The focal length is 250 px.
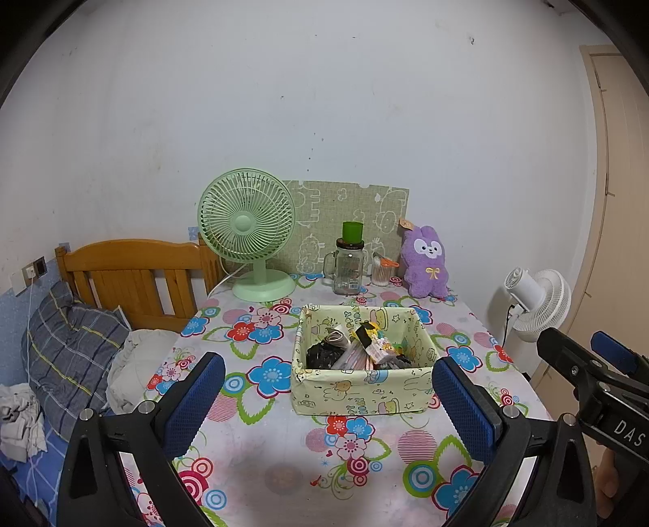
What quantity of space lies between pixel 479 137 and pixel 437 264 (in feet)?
1.54

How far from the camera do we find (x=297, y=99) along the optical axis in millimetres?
558

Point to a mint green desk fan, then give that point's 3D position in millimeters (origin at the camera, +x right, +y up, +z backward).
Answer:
(252, 235), at (-156, 99, -497)

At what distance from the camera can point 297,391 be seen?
287 millimetres

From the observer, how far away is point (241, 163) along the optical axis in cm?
63.1

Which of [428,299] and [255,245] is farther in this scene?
[428,299]

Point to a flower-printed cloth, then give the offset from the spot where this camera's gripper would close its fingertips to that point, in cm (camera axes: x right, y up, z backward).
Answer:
[280,446], offset (-6.1, -17.8, -14.1)

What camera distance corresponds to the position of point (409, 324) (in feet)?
1.34

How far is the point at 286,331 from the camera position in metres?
0.51

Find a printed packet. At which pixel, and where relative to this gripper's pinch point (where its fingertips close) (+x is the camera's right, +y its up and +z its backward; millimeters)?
[381, 348], offset (80, -62, -222)

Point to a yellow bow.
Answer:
(433, 271)

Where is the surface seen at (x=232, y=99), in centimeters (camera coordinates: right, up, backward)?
(-27.5, 53.2, -54.0)

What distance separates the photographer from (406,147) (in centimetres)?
62.8

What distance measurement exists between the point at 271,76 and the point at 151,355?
0.82 metres

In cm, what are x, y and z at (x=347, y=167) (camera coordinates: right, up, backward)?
(5.7, 32.7, -65.3)

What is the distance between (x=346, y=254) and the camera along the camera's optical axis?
62.1cm

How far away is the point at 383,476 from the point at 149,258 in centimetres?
88.2

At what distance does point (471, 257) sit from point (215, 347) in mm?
834

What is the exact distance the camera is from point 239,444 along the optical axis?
0.872ft

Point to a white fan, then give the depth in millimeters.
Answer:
(536, 304), 644 millimeters

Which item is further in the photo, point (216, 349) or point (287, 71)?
point (287, 71)

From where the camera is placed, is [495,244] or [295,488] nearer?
[295,488]

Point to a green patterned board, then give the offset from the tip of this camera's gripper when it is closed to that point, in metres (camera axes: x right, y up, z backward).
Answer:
[349,215], offset (0.066, 0.234, -0.584)
